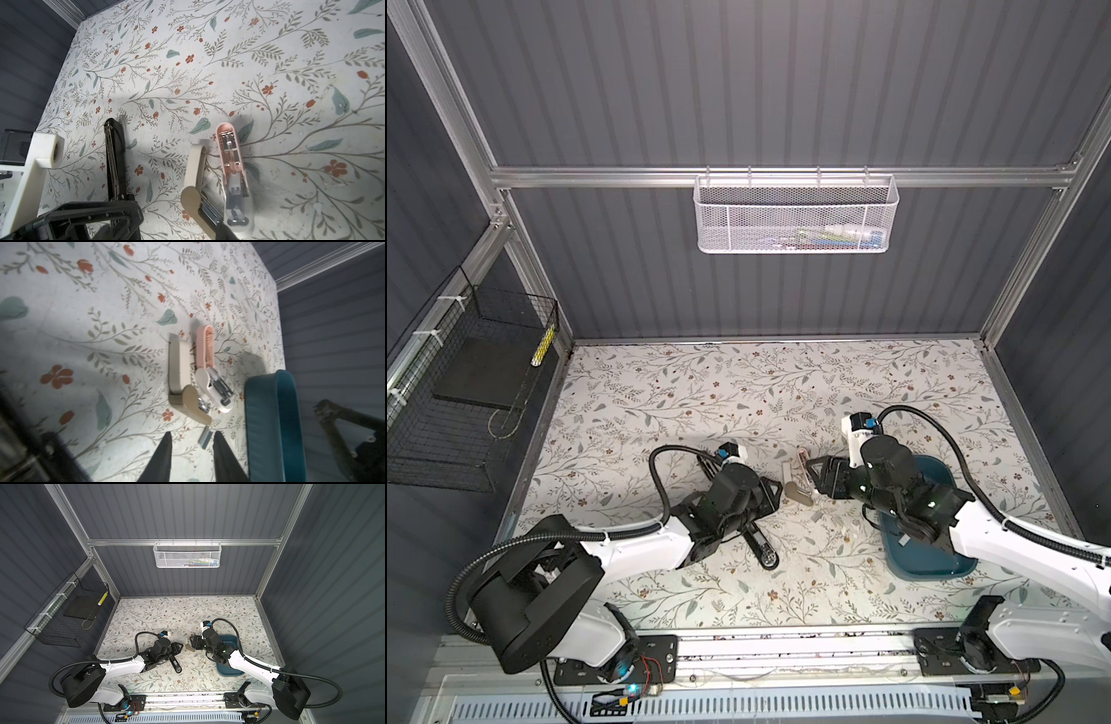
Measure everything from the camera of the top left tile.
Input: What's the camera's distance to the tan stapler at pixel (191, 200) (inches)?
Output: I'd estimate 8.1 inches.
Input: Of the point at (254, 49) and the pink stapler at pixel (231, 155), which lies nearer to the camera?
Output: The pink stapler at pixel (231, 155) is in front.
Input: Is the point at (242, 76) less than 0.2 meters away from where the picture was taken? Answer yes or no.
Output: No.
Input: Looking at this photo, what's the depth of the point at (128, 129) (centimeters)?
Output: The depth is 33.3 centimeters.
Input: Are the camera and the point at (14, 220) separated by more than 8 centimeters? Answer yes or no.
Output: Yes.
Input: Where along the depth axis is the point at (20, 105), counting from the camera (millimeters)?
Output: Looks like 508 millimeters.
